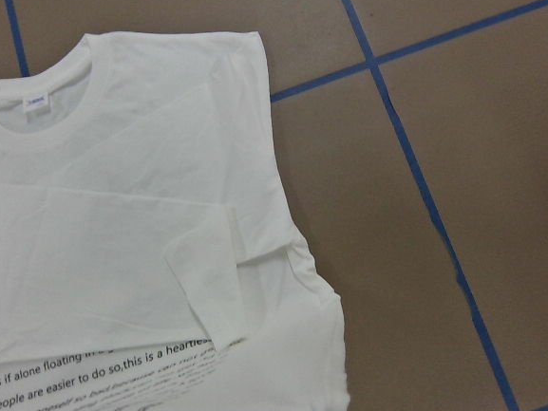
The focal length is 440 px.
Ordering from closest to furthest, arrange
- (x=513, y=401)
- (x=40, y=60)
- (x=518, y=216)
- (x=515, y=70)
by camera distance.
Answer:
(x=513, y=401), (x=518, y=216), (x=515, y=70), (x=40, y=60)

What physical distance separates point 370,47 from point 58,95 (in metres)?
0.375

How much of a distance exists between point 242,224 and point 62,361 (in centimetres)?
23.6

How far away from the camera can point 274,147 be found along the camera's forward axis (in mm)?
492

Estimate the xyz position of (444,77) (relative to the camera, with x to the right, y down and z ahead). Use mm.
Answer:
(191, -144, 490)

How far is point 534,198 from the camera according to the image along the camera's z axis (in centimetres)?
45.4

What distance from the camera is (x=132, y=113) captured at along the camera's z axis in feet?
1.693

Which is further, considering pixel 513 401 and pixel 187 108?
pixel 187 108

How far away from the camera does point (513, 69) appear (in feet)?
1.589

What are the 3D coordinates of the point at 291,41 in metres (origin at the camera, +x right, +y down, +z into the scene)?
(0.020, -0.194, 0.517)

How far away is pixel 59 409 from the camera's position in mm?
455

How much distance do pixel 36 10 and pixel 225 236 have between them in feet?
1.262

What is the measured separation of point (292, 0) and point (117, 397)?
484 millimetres

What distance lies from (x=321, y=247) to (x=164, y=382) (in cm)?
21.1

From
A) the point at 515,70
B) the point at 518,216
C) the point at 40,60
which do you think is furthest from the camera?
the point at 40,60

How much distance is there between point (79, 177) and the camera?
0.505m

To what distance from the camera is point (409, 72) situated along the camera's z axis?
495 millimetres

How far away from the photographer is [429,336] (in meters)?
0.437

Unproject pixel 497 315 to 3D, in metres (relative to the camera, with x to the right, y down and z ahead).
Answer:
(0.223, 0.110, 0.434)

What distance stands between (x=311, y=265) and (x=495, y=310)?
0.621ft

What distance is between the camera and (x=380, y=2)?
1.692 ft

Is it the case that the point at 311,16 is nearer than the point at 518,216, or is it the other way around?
the point at 518,216
